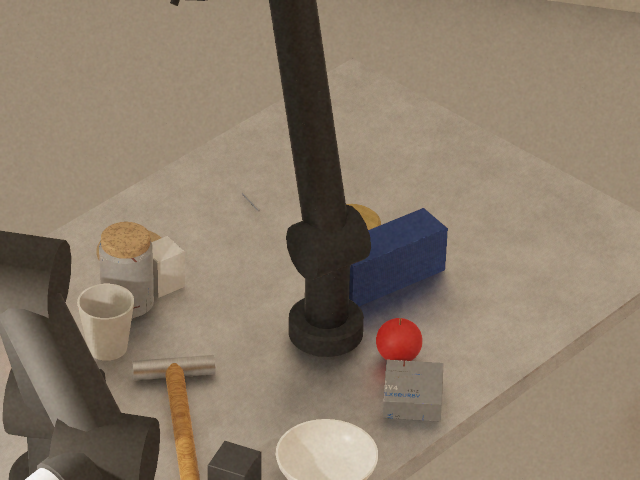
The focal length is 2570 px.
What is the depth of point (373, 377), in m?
3.476
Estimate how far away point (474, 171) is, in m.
3.855
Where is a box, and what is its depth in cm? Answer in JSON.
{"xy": [413, 390], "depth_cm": 341.0}
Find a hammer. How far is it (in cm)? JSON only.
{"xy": [178, 401], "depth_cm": 339.1}
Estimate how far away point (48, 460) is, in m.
2.881
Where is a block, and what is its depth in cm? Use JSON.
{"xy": [167, 266], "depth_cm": 357.7}
